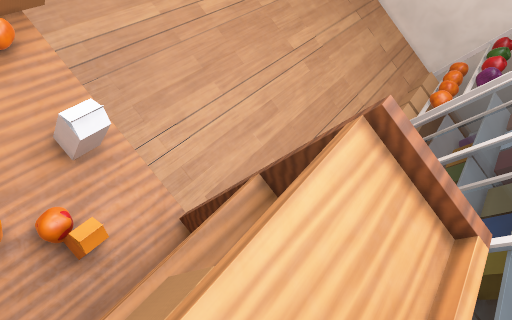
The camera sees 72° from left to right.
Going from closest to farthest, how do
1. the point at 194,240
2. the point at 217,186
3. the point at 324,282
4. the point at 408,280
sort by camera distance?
the point at 324,282 < the point at 408,280 < the point at 194,240 < the point at 217,186

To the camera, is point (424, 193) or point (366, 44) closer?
point (424, 193)

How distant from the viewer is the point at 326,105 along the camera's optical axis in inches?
148.38

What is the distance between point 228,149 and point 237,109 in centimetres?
41.0

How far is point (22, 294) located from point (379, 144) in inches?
47.91

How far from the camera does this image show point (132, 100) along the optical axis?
8.408 feet

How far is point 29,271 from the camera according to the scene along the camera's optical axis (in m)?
1.201

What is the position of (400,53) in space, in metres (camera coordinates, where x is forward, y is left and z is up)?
(5.112, -2.093, 1.543)

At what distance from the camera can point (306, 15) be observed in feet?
13.584

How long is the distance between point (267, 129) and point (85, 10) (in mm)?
1697

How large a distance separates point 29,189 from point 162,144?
51.84 inches

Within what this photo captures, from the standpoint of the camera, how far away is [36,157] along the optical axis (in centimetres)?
133.0

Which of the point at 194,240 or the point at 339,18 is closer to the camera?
the point at 194,240

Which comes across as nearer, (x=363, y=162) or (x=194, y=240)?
(x=363, y=162)

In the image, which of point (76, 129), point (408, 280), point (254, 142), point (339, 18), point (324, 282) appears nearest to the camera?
point (324, 282)

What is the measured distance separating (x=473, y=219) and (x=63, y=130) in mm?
1294

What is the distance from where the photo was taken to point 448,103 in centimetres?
342.4

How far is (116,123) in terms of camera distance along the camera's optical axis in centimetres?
243.8

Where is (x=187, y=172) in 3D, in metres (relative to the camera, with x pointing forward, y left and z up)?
(2.606, 0.506, -0.092)

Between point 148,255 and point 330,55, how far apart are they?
133.98 inches

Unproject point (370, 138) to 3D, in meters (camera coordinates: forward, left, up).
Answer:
(0.725, -0.235, 0.044)

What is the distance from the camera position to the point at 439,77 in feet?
17.605

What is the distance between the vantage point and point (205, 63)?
3056 millimetres
